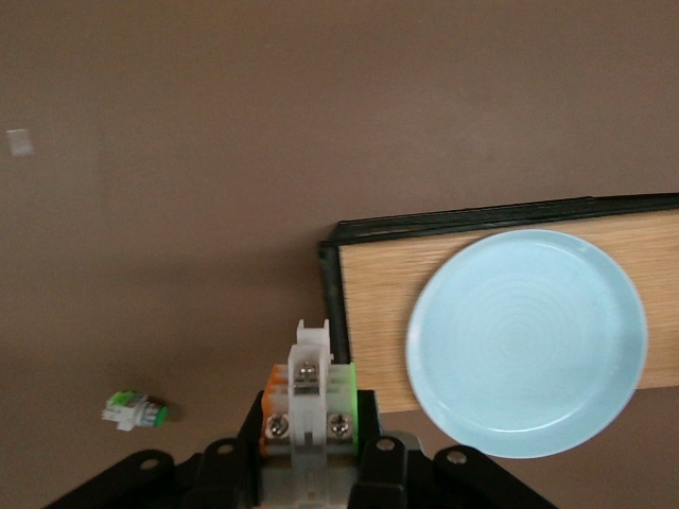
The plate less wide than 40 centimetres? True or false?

true

